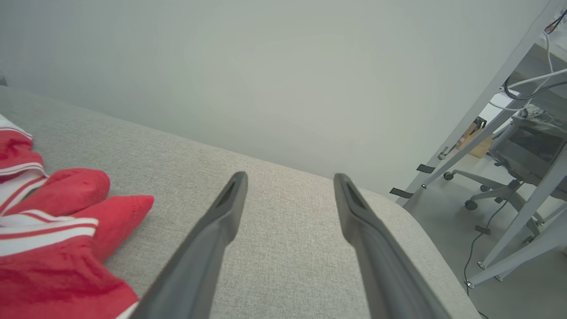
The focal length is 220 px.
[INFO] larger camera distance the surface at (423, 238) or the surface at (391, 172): the surface at (391, 172)
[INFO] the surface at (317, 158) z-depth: 0.535 m
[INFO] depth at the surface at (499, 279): 0.825 m
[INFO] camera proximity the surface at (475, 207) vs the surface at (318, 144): the surface at (318, 144)
